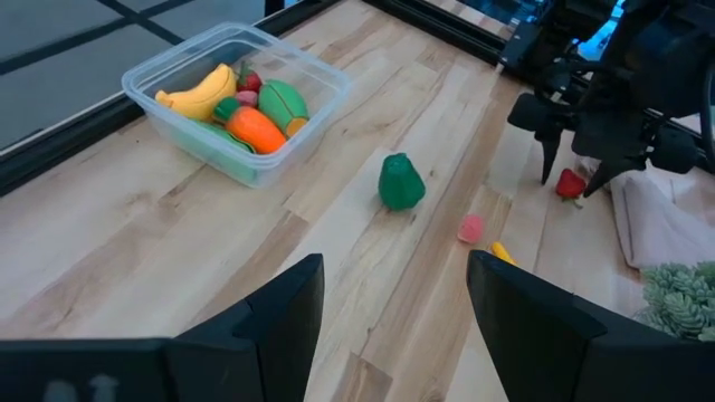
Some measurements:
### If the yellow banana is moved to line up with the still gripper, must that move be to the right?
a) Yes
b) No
a

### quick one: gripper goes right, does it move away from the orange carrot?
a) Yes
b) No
a

